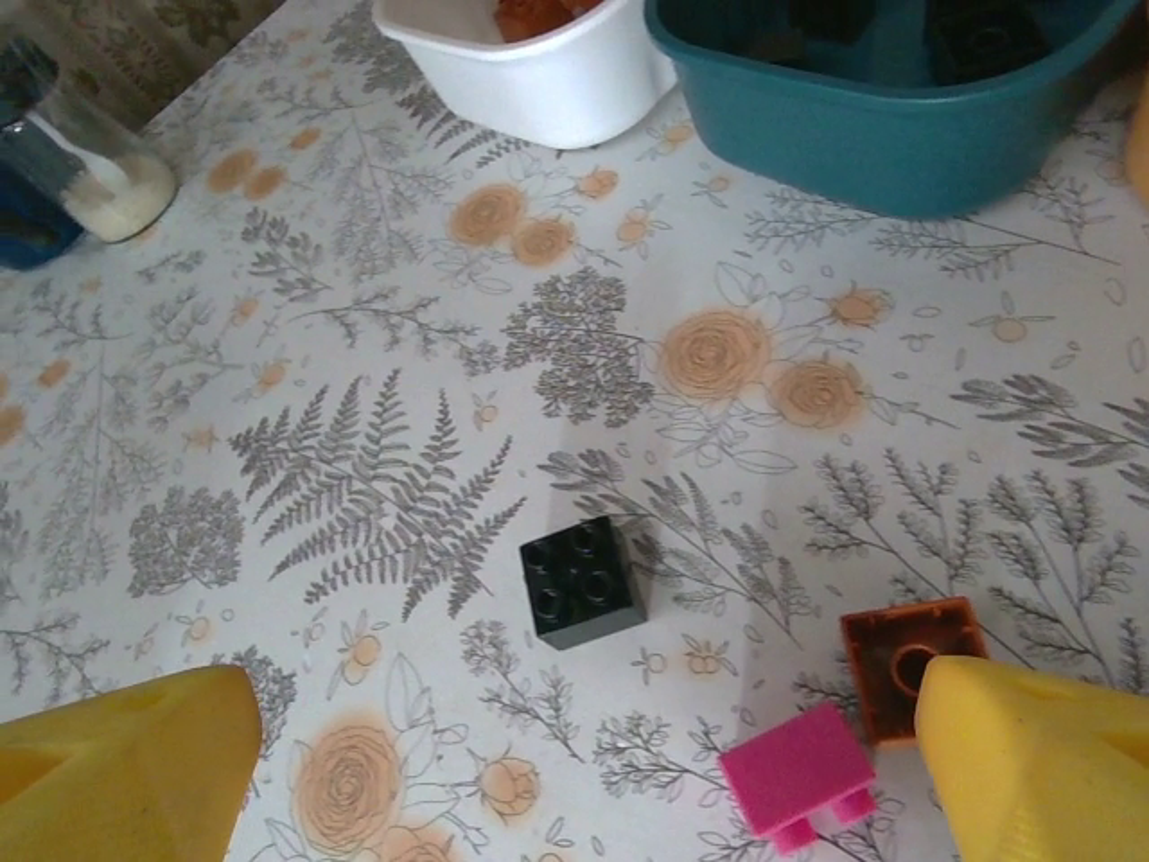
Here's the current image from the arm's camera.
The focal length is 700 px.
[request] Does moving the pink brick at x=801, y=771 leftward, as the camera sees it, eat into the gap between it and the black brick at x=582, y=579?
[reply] yes
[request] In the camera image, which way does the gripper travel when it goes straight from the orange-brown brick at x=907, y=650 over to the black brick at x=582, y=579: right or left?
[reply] left
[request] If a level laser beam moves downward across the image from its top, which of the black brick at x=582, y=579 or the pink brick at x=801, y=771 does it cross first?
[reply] the black brick
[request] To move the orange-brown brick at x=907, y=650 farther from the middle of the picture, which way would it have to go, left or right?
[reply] right
